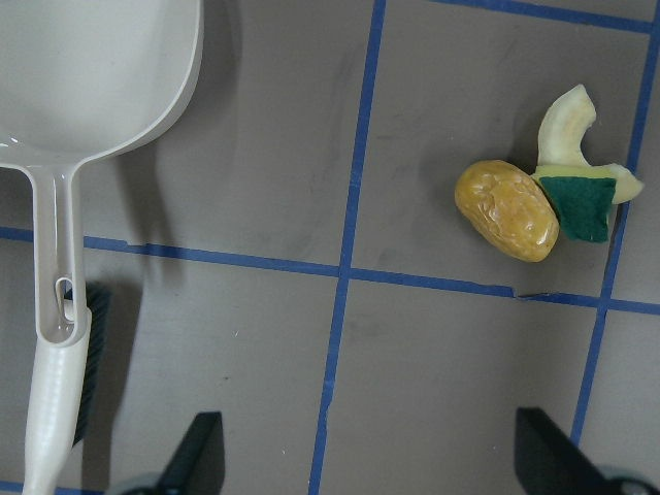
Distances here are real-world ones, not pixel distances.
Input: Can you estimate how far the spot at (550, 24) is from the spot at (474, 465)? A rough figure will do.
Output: 40 cm
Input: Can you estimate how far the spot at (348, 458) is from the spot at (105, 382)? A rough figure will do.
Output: 23 cm
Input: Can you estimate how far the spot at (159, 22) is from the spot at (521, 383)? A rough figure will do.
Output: 44 cm
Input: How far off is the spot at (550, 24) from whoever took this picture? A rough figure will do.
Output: 40 cm
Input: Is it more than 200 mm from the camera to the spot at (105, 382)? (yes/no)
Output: yes
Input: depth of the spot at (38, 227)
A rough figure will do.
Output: 33 cm
